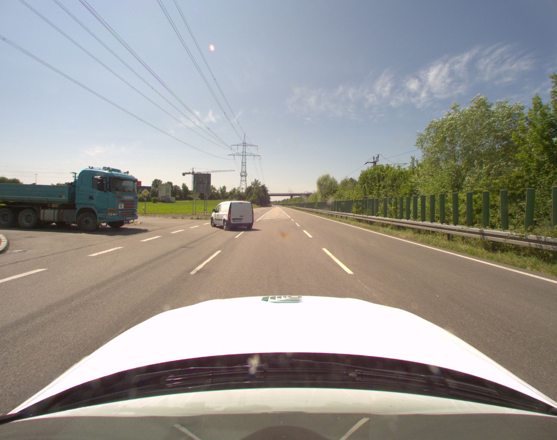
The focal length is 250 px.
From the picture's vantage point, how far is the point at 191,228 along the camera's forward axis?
51.8 ft

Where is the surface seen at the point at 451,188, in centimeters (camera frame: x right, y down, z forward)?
(886, -160, 1261)

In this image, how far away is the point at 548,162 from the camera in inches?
326

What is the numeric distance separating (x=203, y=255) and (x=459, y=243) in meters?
8.86

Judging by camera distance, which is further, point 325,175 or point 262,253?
point 325,175

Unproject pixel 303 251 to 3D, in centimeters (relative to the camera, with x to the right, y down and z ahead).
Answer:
(82, 97, 807)

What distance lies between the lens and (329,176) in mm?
47589

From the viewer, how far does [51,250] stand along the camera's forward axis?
8483mm

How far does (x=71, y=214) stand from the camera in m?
13.2

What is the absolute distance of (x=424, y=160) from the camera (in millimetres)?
15499

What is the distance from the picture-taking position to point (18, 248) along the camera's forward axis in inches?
348

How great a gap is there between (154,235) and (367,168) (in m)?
21.2

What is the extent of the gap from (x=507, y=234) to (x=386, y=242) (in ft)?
12.6

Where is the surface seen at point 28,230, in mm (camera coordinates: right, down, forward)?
(-13017, 514, 13012)

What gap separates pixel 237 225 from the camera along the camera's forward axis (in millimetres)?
14507

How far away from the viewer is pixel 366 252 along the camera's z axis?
25.6 ft

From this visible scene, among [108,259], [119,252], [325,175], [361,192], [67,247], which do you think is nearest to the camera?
[108,259]

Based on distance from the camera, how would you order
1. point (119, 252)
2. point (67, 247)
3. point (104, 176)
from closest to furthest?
point (119, 252)
point (67, 247)
point (104, 176)

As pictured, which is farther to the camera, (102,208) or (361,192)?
(361,192)

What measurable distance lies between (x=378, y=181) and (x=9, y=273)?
2325cm

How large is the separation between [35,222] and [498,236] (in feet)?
67.3

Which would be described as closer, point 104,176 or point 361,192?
point 104,176

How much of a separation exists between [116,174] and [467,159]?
19.5 m
